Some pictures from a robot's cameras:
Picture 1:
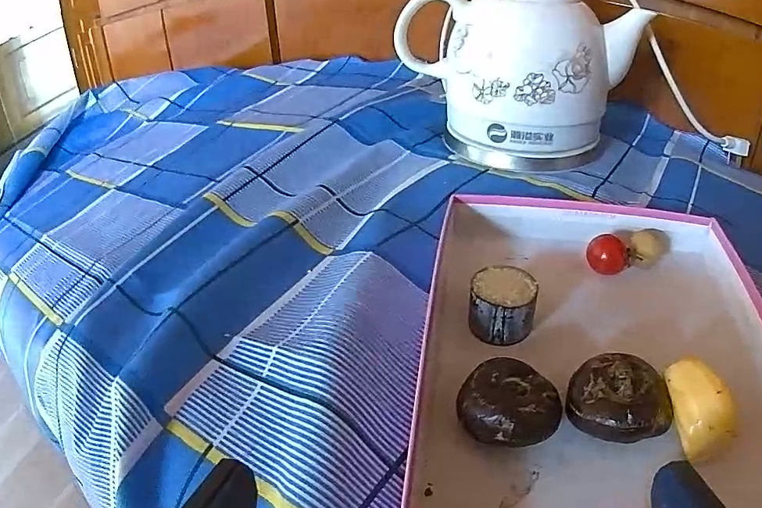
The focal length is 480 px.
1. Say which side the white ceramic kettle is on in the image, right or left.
right
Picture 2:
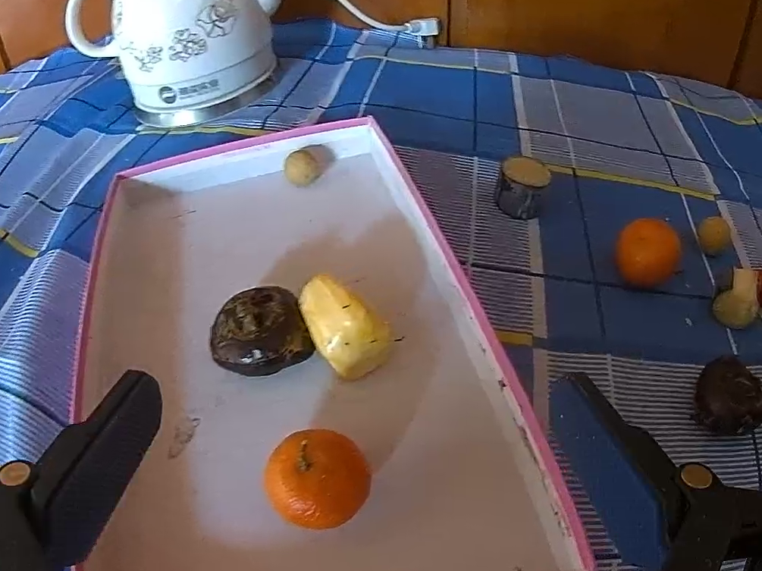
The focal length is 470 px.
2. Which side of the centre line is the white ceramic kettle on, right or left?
left
